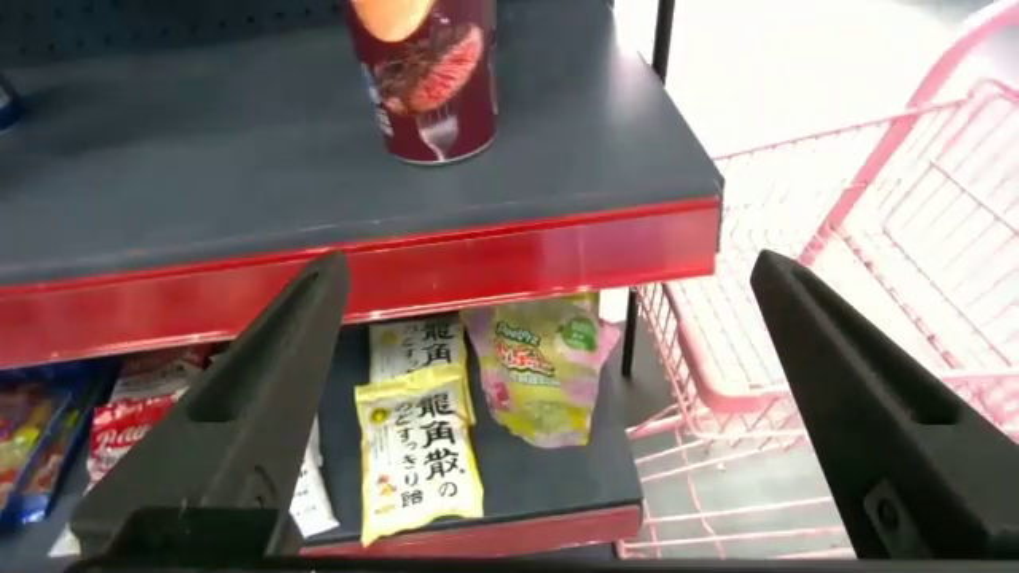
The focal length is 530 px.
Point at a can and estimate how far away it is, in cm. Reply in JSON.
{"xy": [422, 38], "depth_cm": 23.7}
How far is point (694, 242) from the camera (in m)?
0.266
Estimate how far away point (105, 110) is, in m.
0.390
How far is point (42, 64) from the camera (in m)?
0.462
